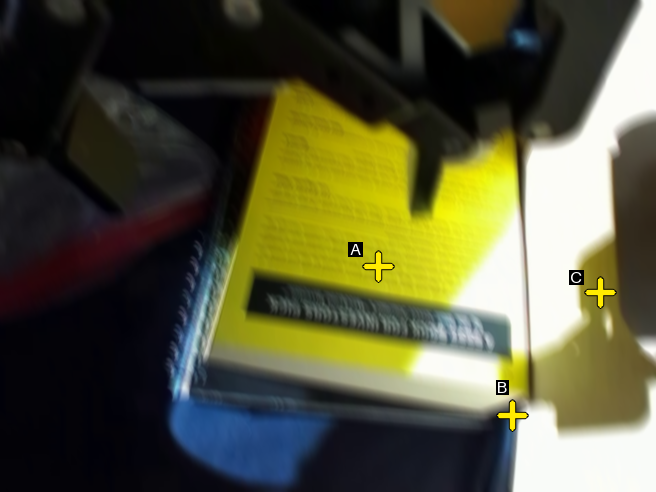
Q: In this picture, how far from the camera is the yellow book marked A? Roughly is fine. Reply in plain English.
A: 232mm or so.
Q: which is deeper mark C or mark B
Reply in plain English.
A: Mark B sits farther back.
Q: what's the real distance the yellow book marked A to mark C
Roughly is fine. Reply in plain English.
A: Looks like 94mm.
